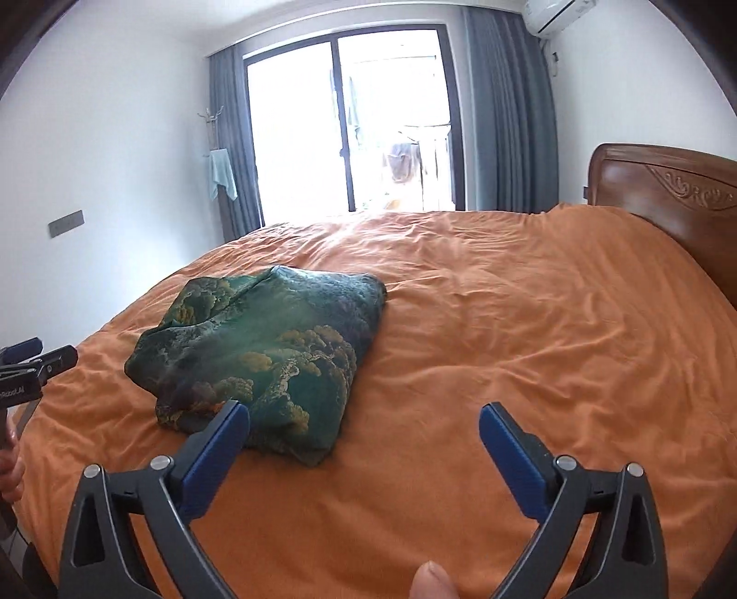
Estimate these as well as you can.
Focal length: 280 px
From where the picture was taken, the spot at 338,135 is about 215.1 cm away.
From the viewpoint of this photo, the spot at 261,255 is 87.5 cm away.
From the viewpoint of this photo, the spot at 265,137 is 220.6 cm away.
The distance from the camera to the spot at 370,113 comes out to 210.8 cm.
Looking through the camera, the spot at 459,500 is about 17.4 cm away.
Ranking the spot at 518,236 and the spot at 524,336 by depth, the farther comes out as the spot at 518,236.
